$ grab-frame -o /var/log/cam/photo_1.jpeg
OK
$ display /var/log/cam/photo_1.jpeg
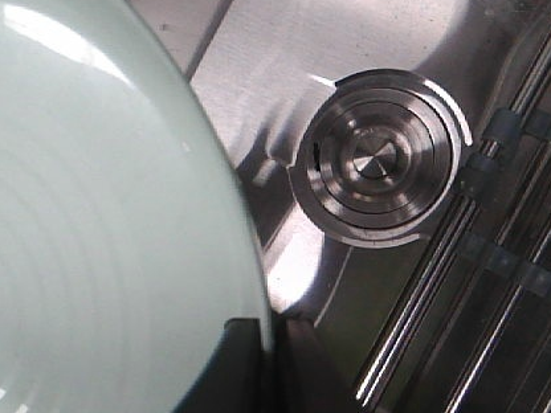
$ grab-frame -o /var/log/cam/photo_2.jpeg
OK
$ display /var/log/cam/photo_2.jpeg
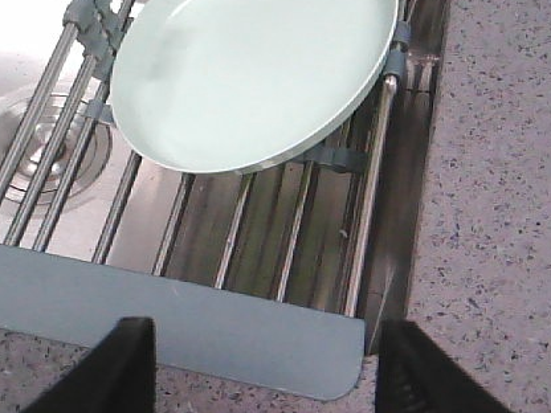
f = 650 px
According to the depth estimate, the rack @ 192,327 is 11 inches from the camera.
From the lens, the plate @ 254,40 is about 16 inches away.
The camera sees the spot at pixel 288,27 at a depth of 16 inches.
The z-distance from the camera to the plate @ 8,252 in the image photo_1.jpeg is 6 inches.
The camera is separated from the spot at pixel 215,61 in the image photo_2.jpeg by 16 inches.
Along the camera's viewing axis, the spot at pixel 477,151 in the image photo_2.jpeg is 12 inches out.
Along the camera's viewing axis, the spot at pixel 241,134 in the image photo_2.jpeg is 15 inches out.
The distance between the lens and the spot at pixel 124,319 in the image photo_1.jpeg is 6 inches.
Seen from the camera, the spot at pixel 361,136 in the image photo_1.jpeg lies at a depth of 18 inches.
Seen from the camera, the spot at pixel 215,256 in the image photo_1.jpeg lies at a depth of 6 inches.
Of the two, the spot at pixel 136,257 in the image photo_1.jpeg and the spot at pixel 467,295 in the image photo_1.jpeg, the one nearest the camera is the spot at pixel 136,257 in the image photo_1.jpeg.
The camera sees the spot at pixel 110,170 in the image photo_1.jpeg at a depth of 6 inches.
